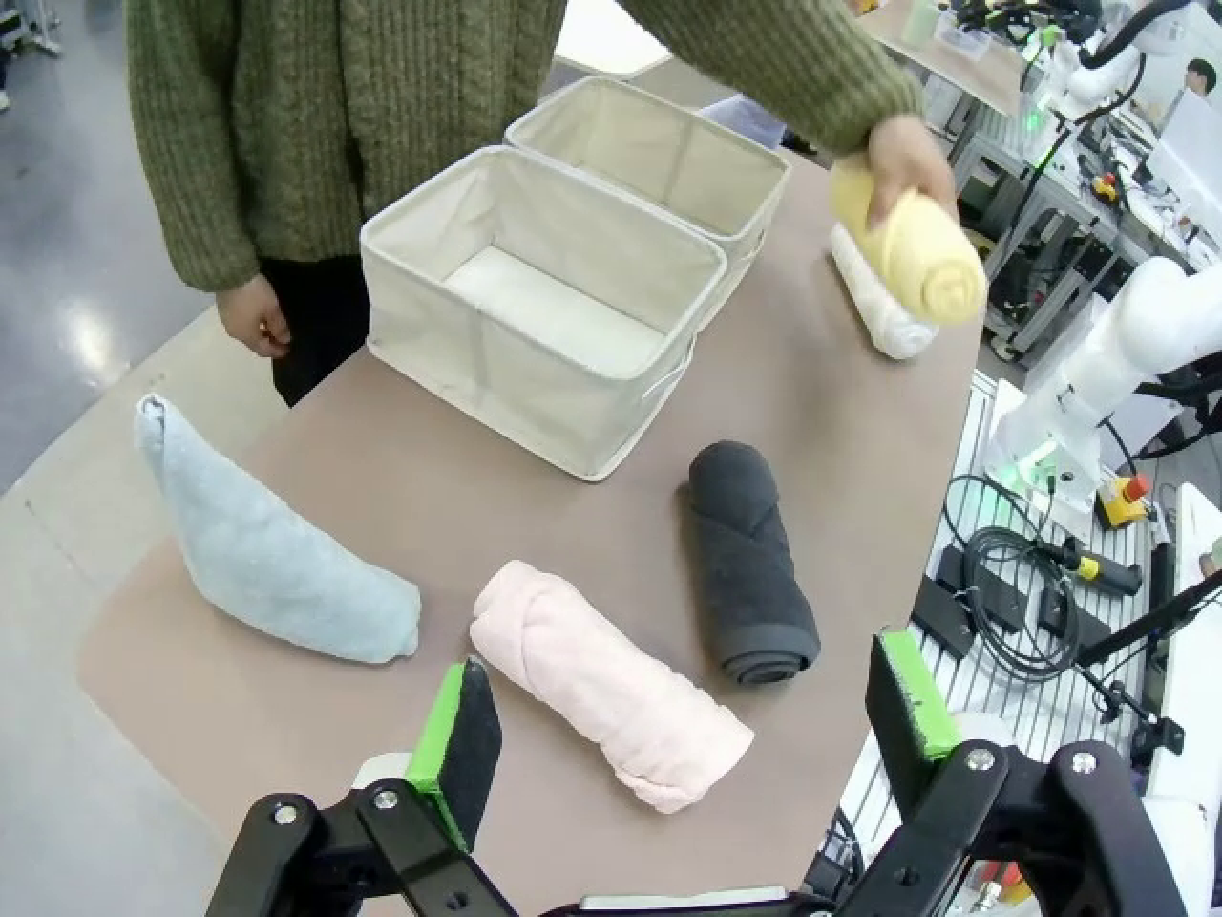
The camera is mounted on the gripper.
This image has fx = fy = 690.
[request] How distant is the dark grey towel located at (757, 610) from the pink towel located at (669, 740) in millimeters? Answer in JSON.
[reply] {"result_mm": 125}
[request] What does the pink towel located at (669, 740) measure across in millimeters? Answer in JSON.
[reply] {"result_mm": 71}
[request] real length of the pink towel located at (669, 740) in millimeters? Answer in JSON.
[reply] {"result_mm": 209}
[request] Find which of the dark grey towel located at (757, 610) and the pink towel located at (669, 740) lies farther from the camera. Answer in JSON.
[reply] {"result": "dark grey towel"}
